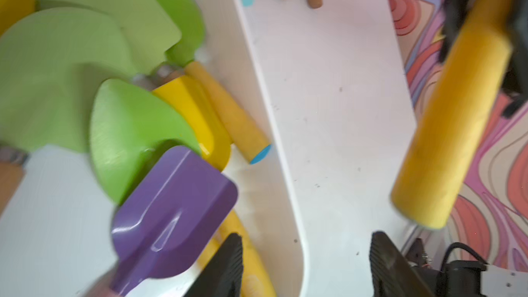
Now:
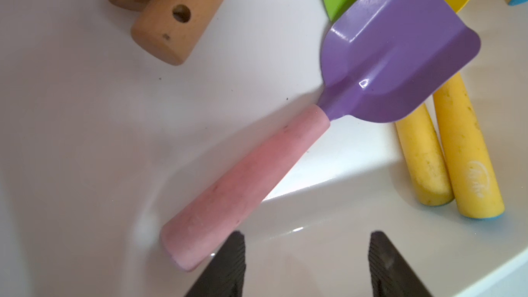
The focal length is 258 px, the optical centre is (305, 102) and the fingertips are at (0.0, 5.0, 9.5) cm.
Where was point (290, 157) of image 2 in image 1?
out of view
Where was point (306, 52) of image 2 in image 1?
[97, 239]
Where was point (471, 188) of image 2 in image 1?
[251, 295]
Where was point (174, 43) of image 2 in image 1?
out of view
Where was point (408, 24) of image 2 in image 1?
[187, 188]
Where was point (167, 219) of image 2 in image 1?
out of view
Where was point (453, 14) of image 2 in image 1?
[219, 174]
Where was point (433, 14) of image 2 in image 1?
[205, 177]
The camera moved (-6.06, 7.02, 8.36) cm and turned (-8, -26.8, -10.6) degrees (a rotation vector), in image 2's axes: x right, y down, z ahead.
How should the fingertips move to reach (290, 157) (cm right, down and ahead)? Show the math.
In image 1: out of view, so can't triangulate
Depth ~ 14.2 cm
Right of the camera ~ -0.8 cm
Down from the camera ~ 2.8 cm
Offset = (right, down, depth) - fingertips = (-0.8, 2.8, 14.2) - (0.0, 5.0, 9.5) = (-0.8, -2.2, 4.7) cm
Would the fingertips close on that exact spot? no
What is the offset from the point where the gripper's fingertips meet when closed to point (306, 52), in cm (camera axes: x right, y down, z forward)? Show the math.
In image 1: (97, 239)
Lens distortion: small, but non-square pixels can throw off triangulation
Depth ~ 15.6 cm
Right of the camera ~ 0.1 cm
Down from the camera ~ -2.8 cm
Offset = (right, down, depth) - fingertips = (0.1, -2.8, 15.6) - (0.0, 5.0, 9.5) = (0.1, -7.8, 6.1) cm
Would the fingertips close on that exact spot? no
